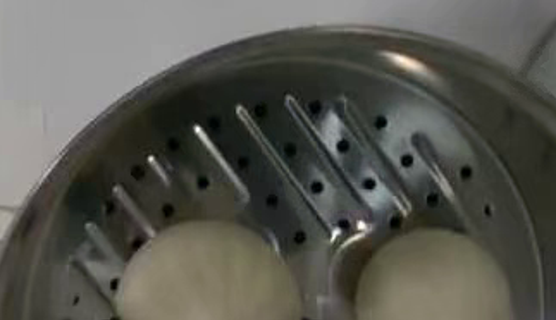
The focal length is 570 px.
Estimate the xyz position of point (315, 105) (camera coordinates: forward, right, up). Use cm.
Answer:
(30.5, 1.8, 2.8)

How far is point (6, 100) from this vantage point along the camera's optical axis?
1.307 ft

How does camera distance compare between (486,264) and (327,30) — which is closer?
(327,30)

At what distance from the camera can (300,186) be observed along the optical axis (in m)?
0.304

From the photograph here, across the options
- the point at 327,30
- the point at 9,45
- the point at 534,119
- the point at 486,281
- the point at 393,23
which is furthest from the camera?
the point at 393,23

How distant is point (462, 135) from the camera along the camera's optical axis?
317 millimetres

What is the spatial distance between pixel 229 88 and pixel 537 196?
16.9cm

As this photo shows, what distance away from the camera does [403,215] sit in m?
0.317

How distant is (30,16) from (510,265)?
0.356 metres

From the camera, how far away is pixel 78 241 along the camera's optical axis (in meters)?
0.280

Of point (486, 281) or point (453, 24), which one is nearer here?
point (486, 281)

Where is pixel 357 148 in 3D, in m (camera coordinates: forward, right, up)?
(0.309, 0.040, 0.005)

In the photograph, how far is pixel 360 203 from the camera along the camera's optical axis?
311 mm

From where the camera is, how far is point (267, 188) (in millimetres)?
301

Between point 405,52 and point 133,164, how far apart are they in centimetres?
13.9

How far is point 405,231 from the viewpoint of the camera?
1.040ft

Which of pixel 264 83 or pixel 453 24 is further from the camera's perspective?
pixel 453 24

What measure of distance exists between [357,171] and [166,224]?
105mm

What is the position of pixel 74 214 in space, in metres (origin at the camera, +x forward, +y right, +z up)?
(0.277, -0.104, -0.028)

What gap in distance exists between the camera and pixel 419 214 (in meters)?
0.318

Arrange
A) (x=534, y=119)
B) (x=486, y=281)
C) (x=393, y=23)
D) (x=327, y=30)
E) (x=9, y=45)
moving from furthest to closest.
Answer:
(x=393, y=23), (x=9, y=45), (x=486, y=281), (x=534, y=119), (x=327, y=30)

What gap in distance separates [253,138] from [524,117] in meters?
0.122
